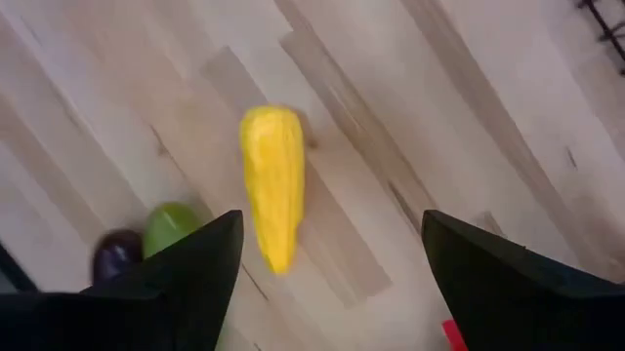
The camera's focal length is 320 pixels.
Operator: If a banner gradually covered the image from the top down, which of the dark purple eggplant at pixel (118,253) or the long yellow veggie at pixel (271,140) would be hidden first?
Robot: the long yellow veggie
Operator: If the dark purple eggplant at pixel (118,253) got shoved toward the long yellow veggie at pixel (271,140), would it move to the right from the camera's view?
Robot: yes
Operator: Suppose the dark purple eggplant at pixel (118,253) and the long yellow veggie at pixel (271,140) switched positions. On which side of the long yellow veggie at pixel (271,140) would the dark purple eggplant at pixel (118,253) then be, right or left?
Robot: right
